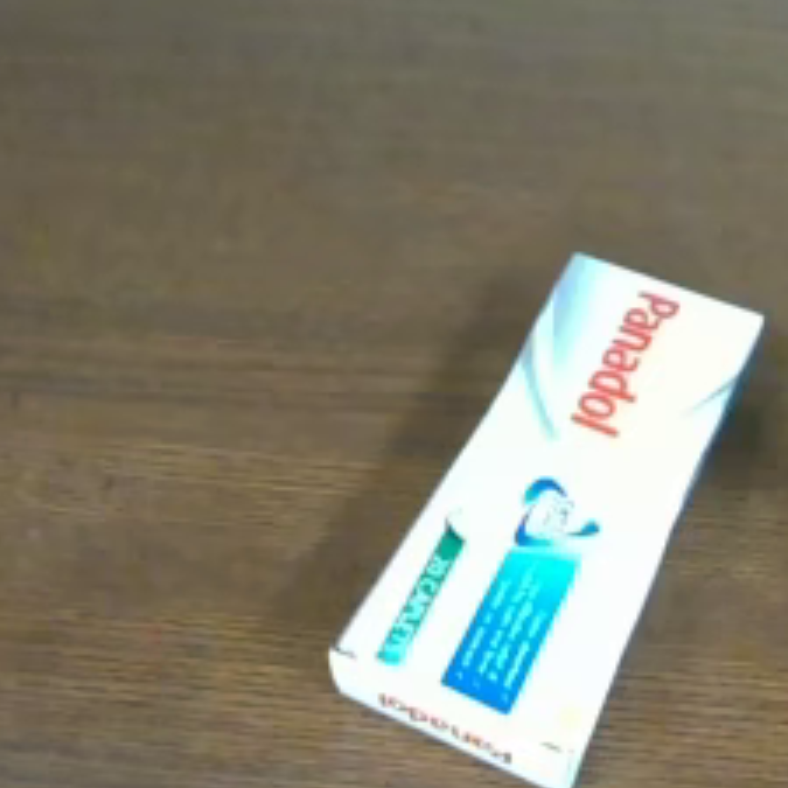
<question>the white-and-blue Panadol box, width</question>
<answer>0.046 metres.</answer>
